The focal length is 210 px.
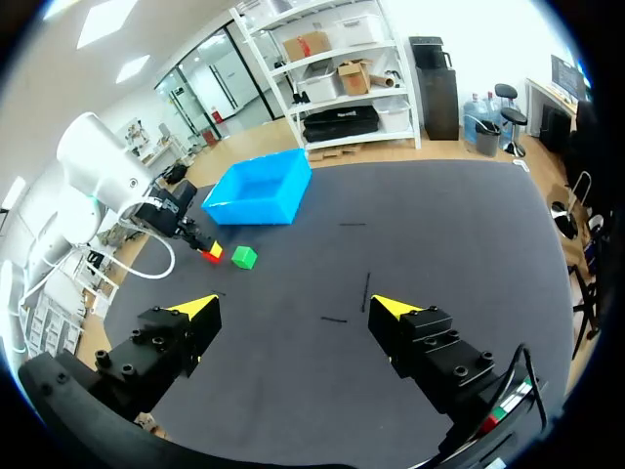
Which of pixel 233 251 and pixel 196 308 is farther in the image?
pixel 233 251

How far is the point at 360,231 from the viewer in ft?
1.09

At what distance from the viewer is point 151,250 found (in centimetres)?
57.4

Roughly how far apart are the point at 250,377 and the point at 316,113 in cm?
214.5

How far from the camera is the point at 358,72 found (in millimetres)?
1158

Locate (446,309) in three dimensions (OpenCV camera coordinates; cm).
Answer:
(18.2, 10.2, 19.7)

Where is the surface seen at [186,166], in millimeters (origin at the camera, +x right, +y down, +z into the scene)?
(-2400, -1273, 3689)

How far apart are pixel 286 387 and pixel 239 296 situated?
0.584 feet

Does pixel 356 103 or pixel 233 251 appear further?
pixel 356 103

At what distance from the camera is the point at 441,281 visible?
223mm

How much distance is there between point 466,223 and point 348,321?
0.792 feet

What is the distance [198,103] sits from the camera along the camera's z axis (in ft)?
11.16

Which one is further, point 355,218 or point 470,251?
point 355,218

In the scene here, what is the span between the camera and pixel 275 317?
0.942ft

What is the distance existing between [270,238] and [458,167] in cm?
42.5

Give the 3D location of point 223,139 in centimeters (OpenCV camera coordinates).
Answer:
(-168.7, -190.7, 394.0)

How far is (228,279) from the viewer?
0.37 meters

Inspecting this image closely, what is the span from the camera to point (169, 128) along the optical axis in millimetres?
3595

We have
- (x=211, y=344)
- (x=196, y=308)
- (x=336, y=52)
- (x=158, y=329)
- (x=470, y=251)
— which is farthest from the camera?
(x=336, y=52)

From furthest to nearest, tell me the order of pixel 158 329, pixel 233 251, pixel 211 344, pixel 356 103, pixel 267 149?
pixel 267 149
pixel 356 103
pixel 233 251
pixel 211 344
pixel 158 329

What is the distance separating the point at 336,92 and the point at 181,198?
1.58m

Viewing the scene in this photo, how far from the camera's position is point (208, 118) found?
365.6 centimetres

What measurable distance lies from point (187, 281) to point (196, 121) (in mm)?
4558
